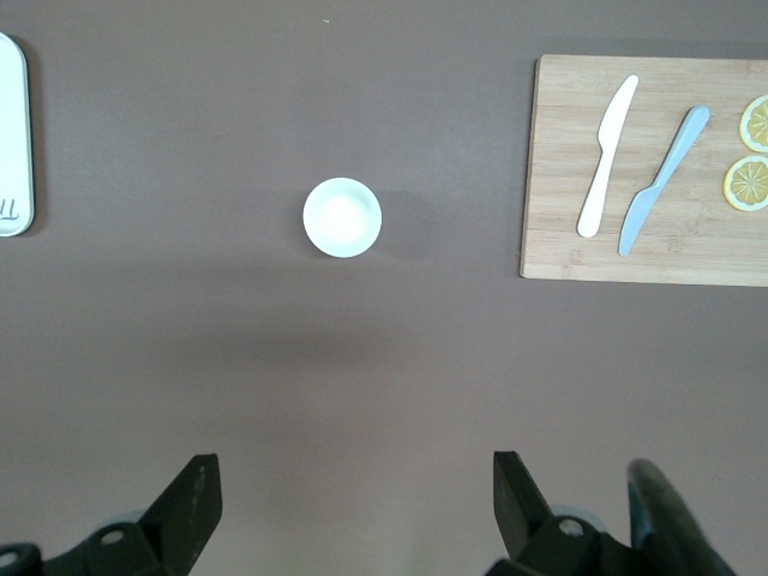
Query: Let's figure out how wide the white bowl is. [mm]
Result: approx. 79 millimetres
